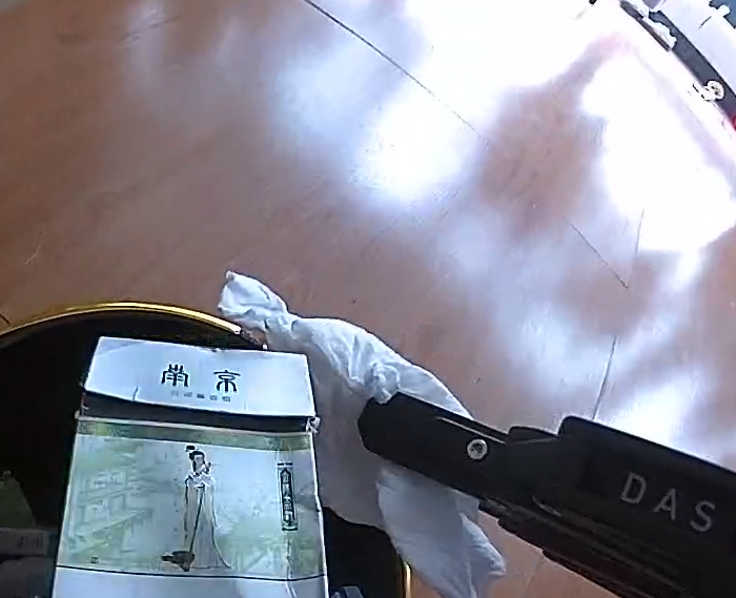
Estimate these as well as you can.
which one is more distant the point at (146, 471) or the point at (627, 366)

the point at (627, 366)

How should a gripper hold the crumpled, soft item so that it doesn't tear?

Pinch a thick fold gently and lift slowly.

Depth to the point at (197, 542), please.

110 millimeters

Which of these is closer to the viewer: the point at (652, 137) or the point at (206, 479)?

the point at (206, 479)

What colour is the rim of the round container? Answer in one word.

Gold

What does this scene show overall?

A black gripper is next to a crumpled white tissue at the edge of a dark round container with a gold rim. A box printed with Chinese characters and a robed figure is at the container too. The surface around them is brown and wood-like, with bright glare on it.

